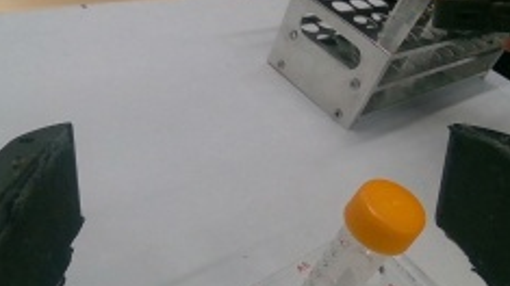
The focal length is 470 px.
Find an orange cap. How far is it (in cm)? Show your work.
Position in the image: (385, 211)
Edges: (357, 194), (413, 239)
Size in the image = √((413 - 357)² + (239 - 194)²) = 72 px
Real size ≈ 1.9 cm
Depth = focal length · real size / size in the image = 470 · 1.9 / 72 = 12.4 cm
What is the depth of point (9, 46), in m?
0.36
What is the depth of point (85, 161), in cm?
28.8
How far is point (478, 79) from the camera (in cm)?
50.9
